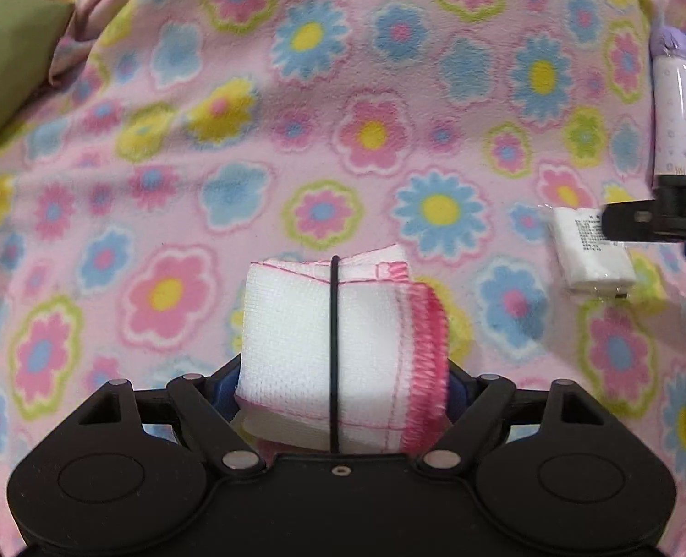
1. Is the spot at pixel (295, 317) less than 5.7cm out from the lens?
no
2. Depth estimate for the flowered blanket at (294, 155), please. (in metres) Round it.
0.24m
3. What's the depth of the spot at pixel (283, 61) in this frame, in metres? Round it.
0.22m
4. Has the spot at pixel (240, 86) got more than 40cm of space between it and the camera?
no
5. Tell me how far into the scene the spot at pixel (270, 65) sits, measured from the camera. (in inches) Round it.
9in
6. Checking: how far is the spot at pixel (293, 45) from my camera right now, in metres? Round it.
0.21m
